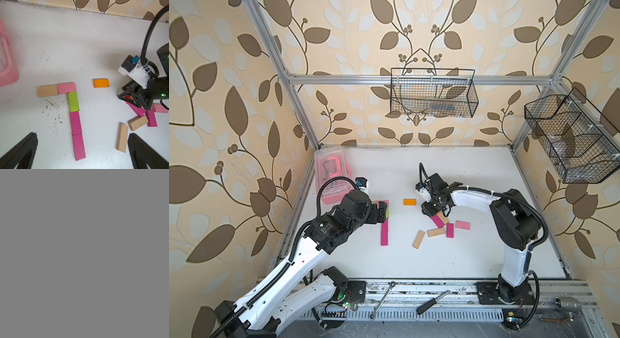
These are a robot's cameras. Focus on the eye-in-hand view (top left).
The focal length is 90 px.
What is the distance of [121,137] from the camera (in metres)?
0.30

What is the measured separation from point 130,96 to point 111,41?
0.26 metres

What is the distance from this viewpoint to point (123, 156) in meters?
0.29

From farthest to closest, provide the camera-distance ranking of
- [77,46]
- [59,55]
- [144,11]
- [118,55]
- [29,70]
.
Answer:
[144,11] → [118,55] → [77,46] → [59,55] → [29,70]

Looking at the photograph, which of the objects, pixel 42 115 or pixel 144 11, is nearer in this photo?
pixel 42 115

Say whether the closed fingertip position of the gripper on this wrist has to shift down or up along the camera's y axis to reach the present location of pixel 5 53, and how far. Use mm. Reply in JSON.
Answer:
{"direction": "up", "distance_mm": 124}

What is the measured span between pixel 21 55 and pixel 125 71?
0.35m

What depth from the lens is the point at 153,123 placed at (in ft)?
1.12

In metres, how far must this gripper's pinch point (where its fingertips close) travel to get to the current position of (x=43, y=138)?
0.22

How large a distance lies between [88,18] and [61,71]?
0.32m

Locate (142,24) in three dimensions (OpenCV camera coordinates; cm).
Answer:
(34.6, -33.5, 56.3)

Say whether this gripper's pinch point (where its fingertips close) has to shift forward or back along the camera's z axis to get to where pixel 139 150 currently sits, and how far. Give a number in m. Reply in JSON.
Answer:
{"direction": "back", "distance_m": 0.019}

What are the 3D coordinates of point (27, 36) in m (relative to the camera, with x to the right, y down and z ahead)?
(-0.219, -0.172, 0.357)

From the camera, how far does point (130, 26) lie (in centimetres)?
53.0

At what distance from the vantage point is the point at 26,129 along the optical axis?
259mm

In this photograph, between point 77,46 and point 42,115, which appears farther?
point 77,46

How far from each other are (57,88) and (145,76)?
26.0cm

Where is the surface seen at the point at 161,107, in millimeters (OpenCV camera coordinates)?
(301, 83, 373)

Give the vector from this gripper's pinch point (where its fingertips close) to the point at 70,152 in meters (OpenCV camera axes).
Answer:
(-0.037, 0.129, 0.171)

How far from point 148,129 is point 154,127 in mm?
32

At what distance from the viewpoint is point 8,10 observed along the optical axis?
37.5 cm

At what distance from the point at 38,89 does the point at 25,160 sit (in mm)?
233

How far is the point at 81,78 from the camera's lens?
1.145 ft

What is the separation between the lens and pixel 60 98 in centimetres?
30.9

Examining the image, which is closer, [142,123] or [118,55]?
[142,123]

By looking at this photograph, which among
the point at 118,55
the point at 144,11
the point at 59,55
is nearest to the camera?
the point at 59,55

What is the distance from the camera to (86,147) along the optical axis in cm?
27.9
